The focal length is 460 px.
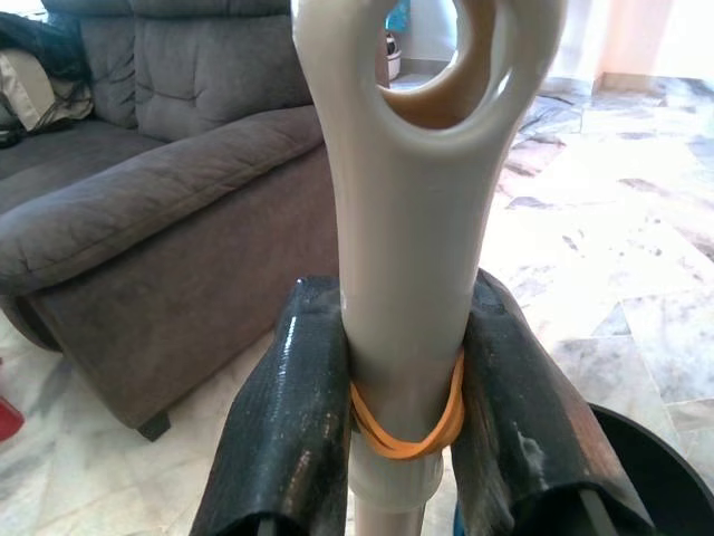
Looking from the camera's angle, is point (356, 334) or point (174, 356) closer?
point (356, 334)

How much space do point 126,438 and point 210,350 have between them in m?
0.295

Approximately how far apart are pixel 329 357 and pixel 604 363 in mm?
1124

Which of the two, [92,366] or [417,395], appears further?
[92,366]

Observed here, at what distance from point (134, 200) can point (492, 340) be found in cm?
82.8

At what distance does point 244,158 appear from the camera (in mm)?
862

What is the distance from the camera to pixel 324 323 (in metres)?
0.070

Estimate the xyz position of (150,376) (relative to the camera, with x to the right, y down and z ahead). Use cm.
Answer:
(-39.7, 21.0, 86.0)

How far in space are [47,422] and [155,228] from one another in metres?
0.635

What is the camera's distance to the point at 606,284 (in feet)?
4.019

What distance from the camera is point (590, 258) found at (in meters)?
1.319

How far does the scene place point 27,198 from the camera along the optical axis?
0.987 meters

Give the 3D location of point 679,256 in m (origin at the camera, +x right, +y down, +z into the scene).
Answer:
(0.907, -0.028, 1.287)

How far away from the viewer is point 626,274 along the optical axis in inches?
49.20

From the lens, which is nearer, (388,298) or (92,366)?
(388,298)

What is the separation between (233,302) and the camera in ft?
3.074

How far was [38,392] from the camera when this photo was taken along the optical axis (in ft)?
3.751

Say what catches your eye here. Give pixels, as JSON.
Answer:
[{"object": "broom handle", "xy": [413, 256]}]
